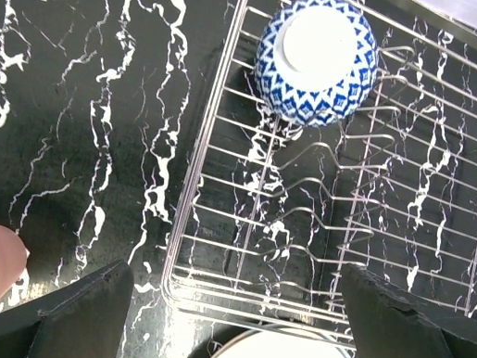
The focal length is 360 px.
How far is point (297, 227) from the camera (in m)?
0.402
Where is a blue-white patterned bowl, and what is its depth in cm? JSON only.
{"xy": [317, 55], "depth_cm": 29.5}
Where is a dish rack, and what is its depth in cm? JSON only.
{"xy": [395, 191], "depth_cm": 44.2}
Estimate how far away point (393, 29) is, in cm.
44.4
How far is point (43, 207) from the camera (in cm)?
32.7
